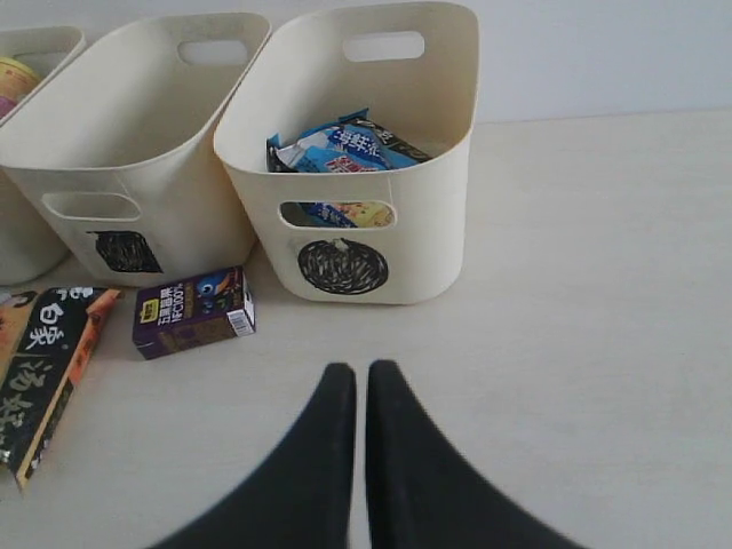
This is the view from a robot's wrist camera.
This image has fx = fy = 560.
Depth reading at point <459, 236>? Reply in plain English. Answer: Roughly 0.42 metres from the viewpoint.
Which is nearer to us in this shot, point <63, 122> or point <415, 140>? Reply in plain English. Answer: Point <63, 122> is the nearer one.
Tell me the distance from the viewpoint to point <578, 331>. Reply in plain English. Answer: Looks like 0.41 metres.
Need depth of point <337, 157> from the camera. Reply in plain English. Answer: Estimated at 0.47 metres.
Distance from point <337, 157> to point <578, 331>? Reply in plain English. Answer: About 0.23 metres, straight-line.
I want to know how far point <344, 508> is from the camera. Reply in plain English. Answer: 0.07 metres, roughly.
